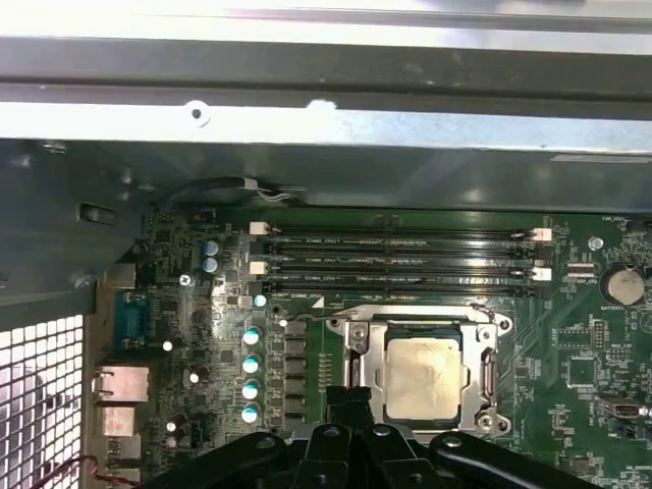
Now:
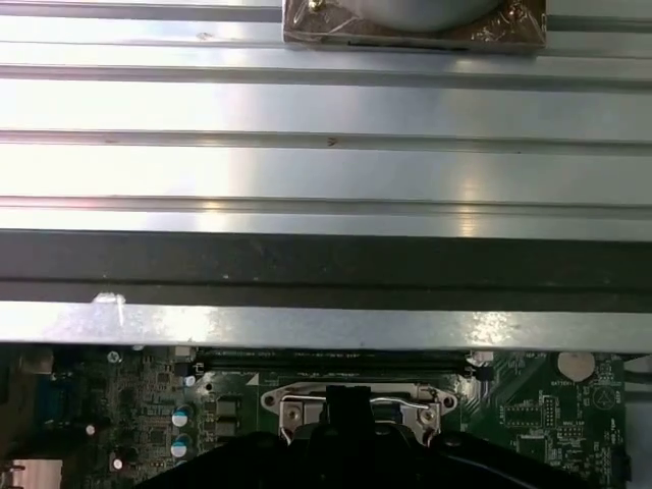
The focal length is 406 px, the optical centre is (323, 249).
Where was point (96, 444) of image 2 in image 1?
[169, 362]
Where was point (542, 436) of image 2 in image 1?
[592, 357]
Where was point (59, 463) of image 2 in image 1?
[146, 370]
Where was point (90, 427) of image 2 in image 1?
[167, 343]
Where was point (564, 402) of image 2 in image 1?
[613, 326]
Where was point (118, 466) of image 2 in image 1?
[194, 379]
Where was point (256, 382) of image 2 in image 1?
[321, 305]
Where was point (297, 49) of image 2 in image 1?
out of view
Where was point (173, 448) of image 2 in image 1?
[245, 365]
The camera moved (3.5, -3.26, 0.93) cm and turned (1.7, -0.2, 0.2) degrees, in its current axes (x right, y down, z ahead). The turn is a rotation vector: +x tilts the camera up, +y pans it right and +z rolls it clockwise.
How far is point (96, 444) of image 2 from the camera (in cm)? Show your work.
Same point in image 1: (169, 362)
Lens distortion: small
Corrected for the turn = (169, 362) rotated by (-1.7, 0.2, -0.2) degrees = (170, 375)
Parallax in x = 170 - 96 = 74 px
Pixels from centre = 170 - 323 = -153 px
Depth = (focal length * move right - pixels from centre * move ahead) / parallax = (406 * 3.5 - (-153) * 0.93) / 74 = (1421 - (-142.29)) / 74 = 1563.29 / 74 = 21.1 cm
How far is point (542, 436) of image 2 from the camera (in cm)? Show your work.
Same point in image 1: (592, 357)
Lens distortion: small
Corrected for the turn = (592, 357) rotated by (-1.7, 0.2, -0.2) degrees = (597, 369)
Parallax in y = 369 - 436 = -67 px
Pixels from centre = 369 - 249 = 120 px
Depth = (focal length * move down - pixels from centre * move ahead) / parallax = (406 * (-3.26) - 120 * 0.93) / (-67) = (-1323.56 - 111.6) / (-67) = -1435.16 / (-67) = 21.4 cm
